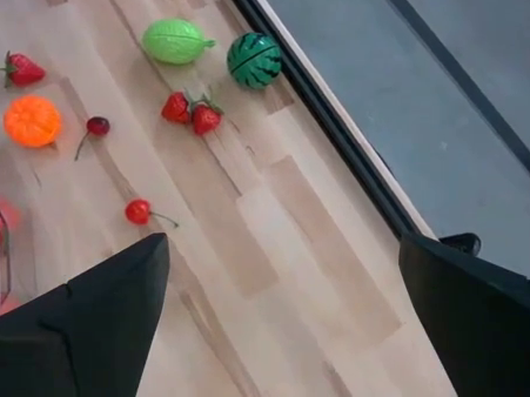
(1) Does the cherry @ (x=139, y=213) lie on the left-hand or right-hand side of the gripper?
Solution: left
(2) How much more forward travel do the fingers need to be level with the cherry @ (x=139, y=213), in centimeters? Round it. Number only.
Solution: 25
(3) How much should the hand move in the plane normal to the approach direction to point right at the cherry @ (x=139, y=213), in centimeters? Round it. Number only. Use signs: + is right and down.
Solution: (-13, 11)
